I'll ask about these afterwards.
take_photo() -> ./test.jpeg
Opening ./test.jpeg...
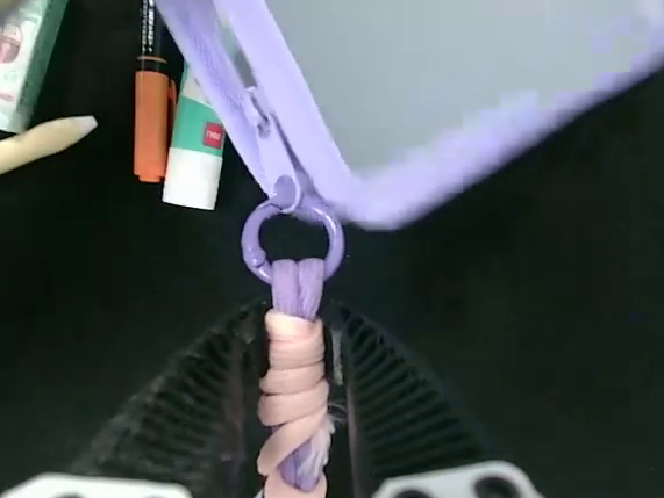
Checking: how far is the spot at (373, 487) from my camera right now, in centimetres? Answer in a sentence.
It's roughly 8.0cm from the lens.
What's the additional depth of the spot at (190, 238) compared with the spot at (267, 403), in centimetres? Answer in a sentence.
That's about 10.5cm.
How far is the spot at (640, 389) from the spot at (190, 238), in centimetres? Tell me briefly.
Estimated: 22.0cm.
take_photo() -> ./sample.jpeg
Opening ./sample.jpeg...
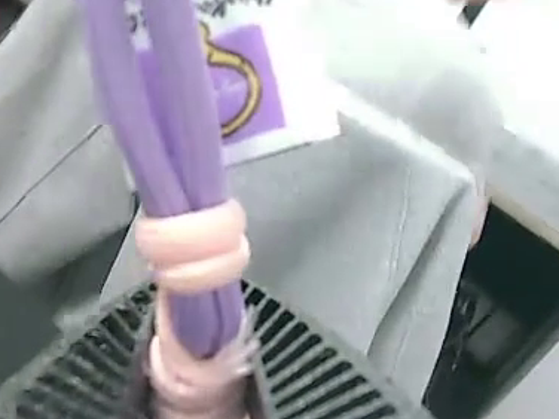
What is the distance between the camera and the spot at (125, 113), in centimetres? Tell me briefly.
Close to 9.2cm.
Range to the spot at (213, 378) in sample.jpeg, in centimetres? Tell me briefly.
Around 10.5cm.
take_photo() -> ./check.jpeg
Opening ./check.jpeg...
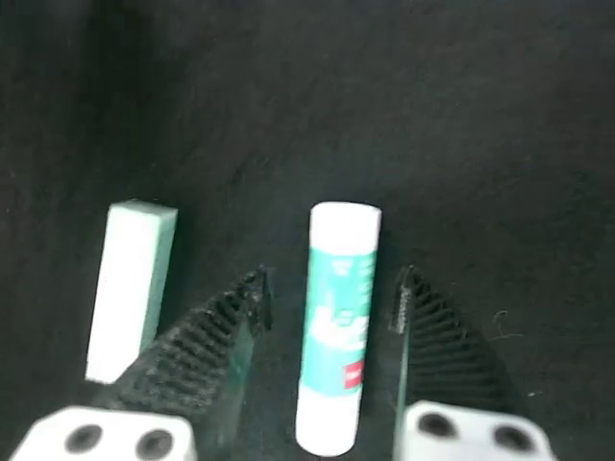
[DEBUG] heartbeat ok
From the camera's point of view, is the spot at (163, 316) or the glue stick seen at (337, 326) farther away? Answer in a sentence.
The spot at (163, 316) is farther.
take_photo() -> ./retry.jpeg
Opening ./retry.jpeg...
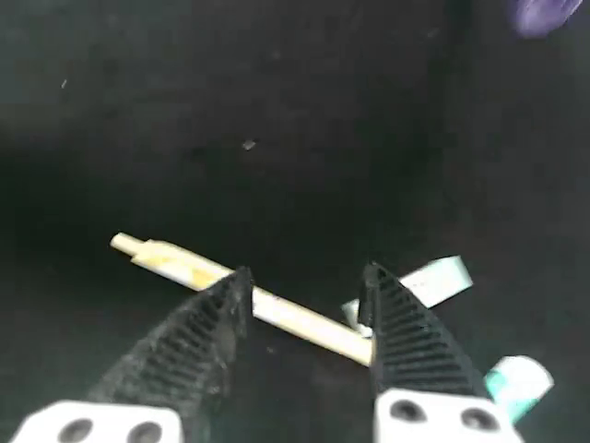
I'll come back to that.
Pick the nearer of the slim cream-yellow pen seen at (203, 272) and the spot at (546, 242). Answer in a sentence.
That's the slim cream-yellow pen seen at (203, 272).
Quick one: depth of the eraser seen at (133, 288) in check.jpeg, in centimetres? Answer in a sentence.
The depth is 14.1cm.
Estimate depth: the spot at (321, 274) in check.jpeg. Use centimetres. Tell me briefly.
Roughly 13.1cm.
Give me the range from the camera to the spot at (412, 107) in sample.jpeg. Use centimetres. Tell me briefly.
Maybe 67.1cm.
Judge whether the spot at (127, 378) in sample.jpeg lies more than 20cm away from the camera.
no
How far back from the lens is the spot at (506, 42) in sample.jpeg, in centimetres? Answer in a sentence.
I'd say 203.5cm.
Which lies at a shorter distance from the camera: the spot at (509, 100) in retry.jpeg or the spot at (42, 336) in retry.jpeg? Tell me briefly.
the spot at (42, 336) in retry.jpeg
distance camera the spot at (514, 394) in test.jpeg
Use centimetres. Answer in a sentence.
Its depth is about 24.5cm.
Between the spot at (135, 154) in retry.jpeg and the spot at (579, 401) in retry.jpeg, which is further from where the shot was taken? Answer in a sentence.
I'd go with the spot at (579, 401) in retry.jpeg.
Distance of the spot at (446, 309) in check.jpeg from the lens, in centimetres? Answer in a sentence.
That's 11.1cm.
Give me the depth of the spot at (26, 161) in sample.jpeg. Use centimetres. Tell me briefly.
Roughly 65.7cm.
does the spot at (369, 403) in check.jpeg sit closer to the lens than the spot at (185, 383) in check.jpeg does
no
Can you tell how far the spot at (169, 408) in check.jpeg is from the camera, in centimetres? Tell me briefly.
Estimated at 8.4cm.
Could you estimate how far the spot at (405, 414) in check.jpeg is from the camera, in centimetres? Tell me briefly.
Roughly 8.1cm.
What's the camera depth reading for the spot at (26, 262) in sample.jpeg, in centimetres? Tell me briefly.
Looks like 68.1cm.
